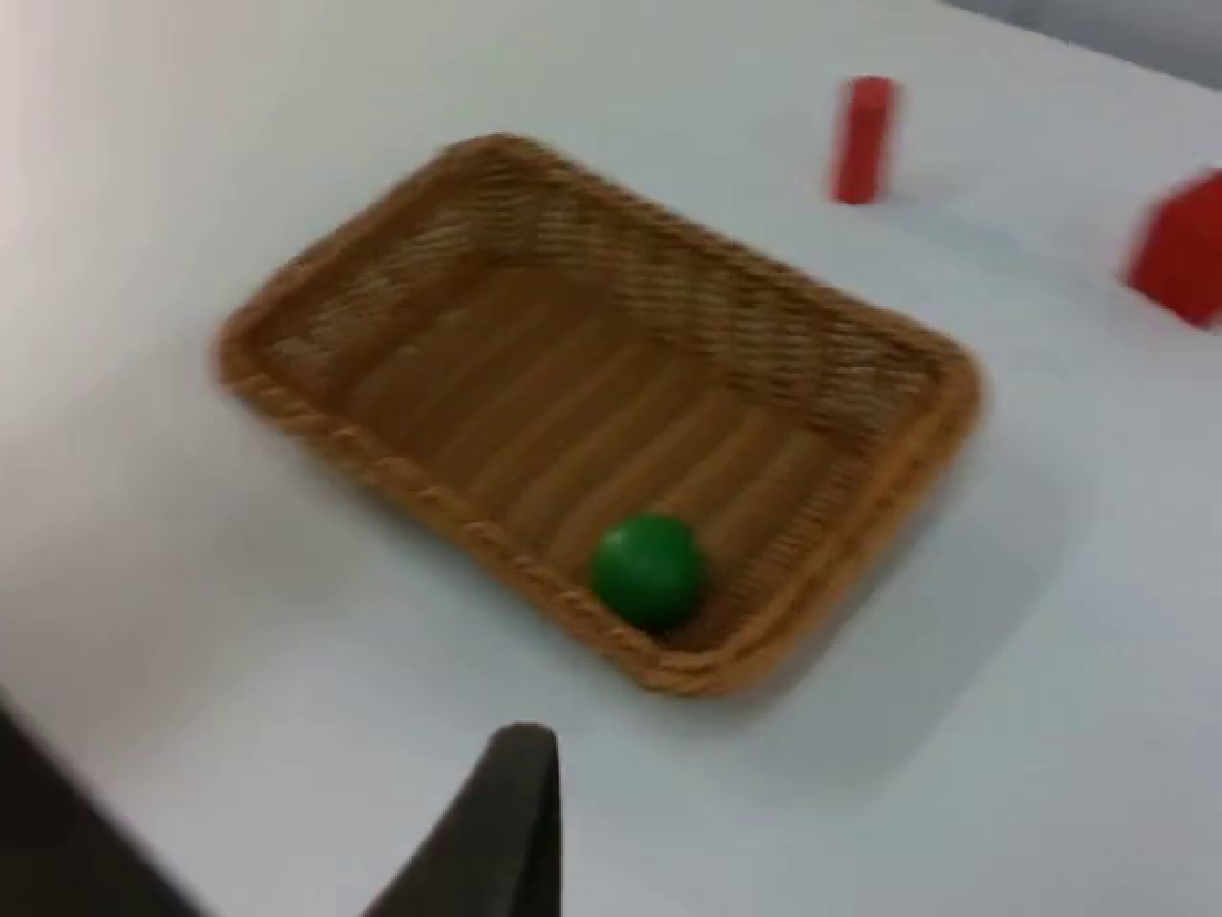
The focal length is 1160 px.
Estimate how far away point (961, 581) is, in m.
0.473
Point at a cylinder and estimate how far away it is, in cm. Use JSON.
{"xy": [863, 140], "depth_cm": 61.0}
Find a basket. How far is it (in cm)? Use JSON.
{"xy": [501, 151], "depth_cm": 57.9}
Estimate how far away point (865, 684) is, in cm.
44.4
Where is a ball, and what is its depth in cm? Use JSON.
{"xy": [648, 566], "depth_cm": 44.3}
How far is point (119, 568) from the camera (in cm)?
50.3
